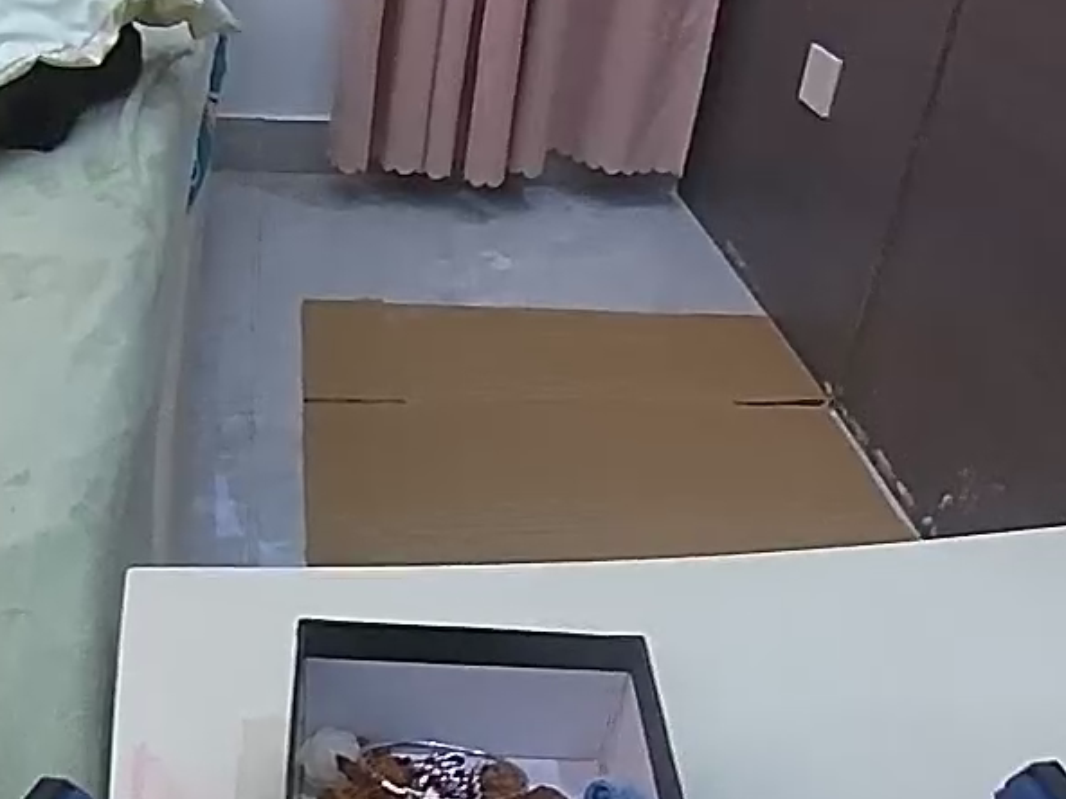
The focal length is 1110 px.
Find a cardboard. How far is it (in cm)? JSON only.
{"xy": [456, 432], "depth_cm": 129.1}
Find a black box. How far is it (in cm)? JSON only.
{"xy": [566, 708], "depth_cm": 34.4}
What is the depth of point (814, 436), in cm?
139.3
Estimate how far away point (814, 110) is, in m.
1.479
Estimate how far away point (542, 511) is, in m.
1.195
